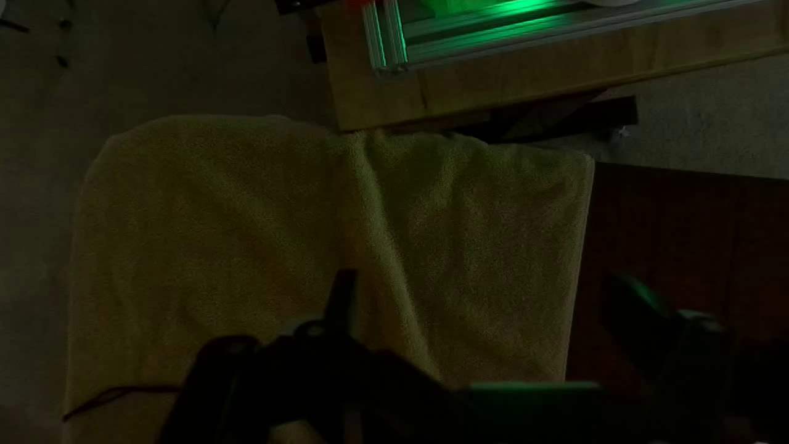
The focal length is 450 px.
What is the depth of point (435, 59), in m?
0.504
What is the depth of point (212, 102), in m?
1.247
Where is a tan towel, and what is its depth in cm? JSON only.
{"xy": [487, 246], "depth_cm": 50.7}
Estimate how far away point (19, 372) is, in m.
1.335
